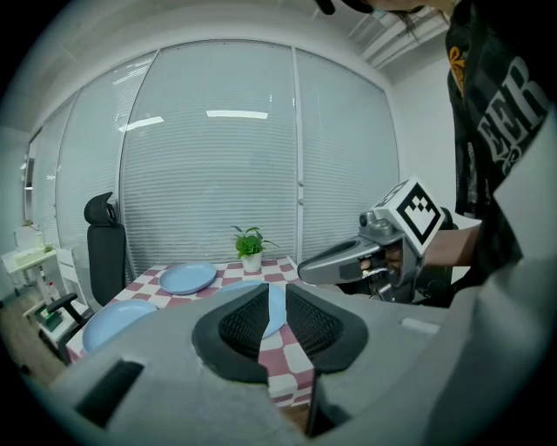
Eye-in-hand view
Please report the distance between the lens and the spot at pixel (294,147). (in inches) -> Looks like 29 in.
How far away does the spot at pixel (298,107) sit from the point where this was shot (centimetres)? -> 69 cm or so.
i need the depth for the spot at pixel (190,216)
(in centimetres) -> I'd say 64 cm.
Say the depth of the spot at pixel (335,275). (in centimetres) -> It's about 13 cm away.
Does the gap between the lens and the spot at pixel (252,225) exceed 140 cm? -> no
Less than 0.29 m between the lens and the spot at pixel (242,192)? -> no
